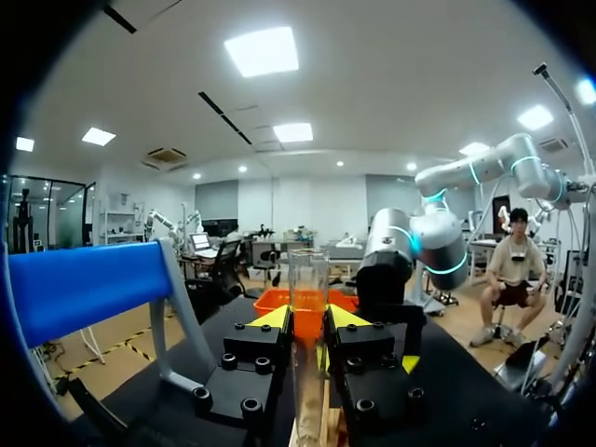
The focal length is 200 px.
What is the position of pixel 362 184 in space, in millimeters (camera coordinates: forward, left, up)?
(5090, -1479, 1308)

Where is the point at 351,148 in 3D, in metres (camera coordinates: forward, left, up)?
(3.689, -0.886, 1.721)

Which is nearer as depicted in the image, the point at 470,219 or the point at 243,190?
the point at 470,219

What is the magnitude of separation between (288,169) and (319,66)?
3386 mm

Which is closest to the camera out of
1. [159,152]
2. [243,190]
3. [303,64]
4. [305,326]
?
[305,326]

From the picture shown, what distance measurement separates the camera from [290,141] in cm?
337.0

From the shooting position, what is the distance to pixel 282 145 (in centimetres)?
352.9

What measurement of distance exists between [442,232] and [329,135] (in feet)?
10.932

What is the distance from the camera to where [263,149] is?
3.658 metres

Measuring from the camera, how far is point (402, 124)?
2.519 meters

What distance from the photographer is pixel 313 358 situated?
3.54 inches

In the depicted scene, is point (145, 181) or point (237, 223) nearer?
point (145, 181)

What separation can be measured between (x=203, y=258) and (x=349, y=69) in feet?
8.108

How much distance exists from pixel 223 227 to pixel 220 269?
4147 millimetres

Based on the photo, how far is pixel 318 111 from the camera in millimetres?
2359

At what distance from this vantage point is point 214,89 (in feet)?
5.300

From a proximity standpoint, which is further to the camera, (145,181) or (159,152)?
(145,181)

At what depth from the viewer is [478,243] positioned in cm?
233.6

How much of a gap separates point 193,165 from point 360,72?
3.900 metres

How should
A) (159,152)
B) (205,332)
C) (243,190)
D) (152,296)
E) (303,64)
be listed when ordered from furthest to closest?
(243,190) → (159,152) → (303,64) → (205,332) → (152,296)

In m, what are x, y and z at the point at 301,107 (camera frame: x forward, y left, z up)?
(2.266, 0.088, 1.686)

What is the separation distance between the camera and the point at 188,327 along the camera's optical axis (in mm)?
203

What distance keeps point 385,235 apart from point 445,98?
261.3 centimetres
